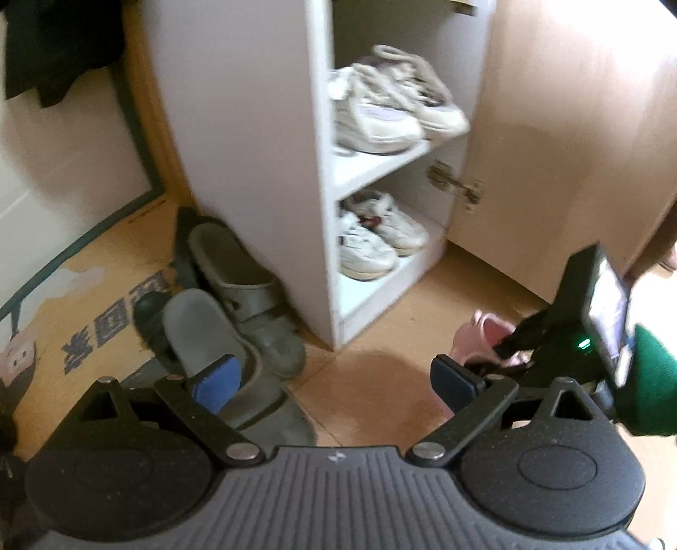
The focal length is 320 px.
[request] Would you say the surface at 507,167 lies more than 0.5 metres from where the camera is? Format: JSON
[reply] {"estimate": false}
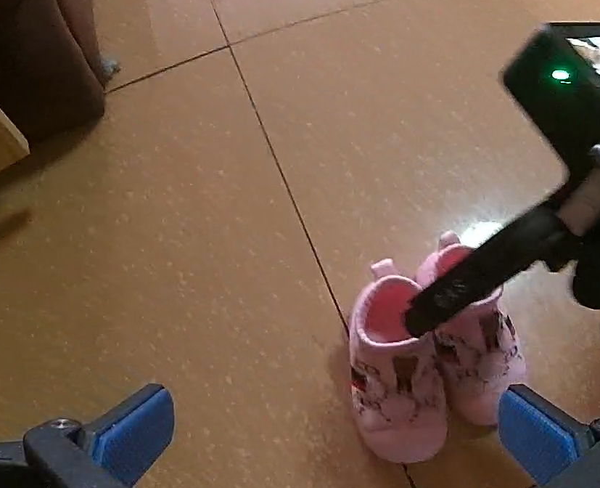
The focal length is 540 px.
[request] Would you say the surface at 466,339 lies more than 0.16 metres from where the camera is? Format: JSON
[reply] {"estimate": true}
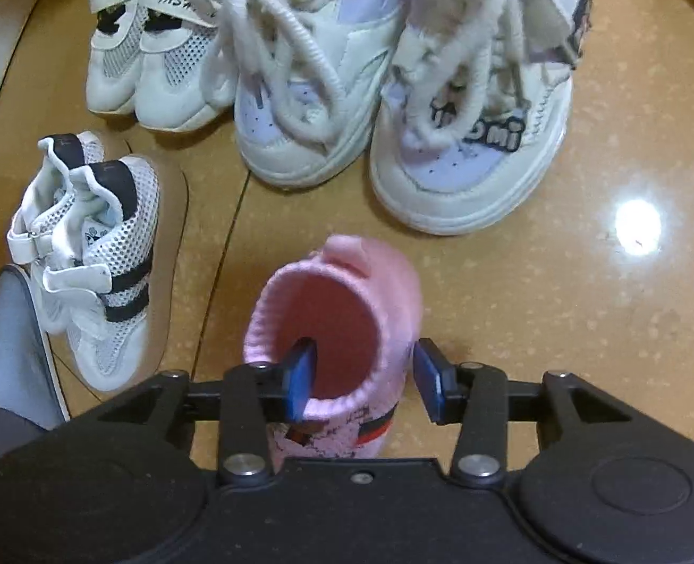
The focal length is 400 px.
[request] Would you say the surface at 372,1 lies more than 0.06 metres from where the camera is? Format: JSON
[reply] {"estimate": true}
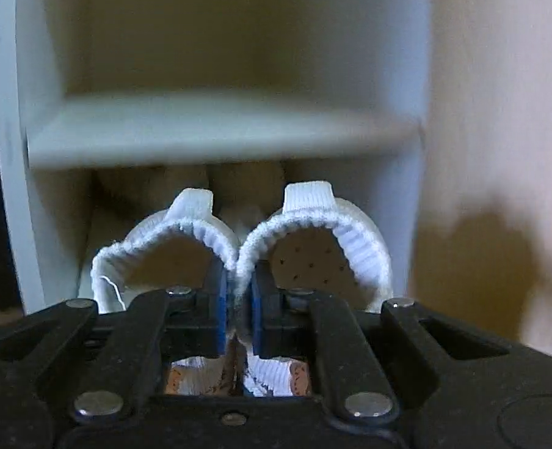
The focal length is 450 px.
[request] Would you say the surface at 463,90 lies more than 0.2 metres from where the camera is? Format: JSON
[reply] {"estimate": true}
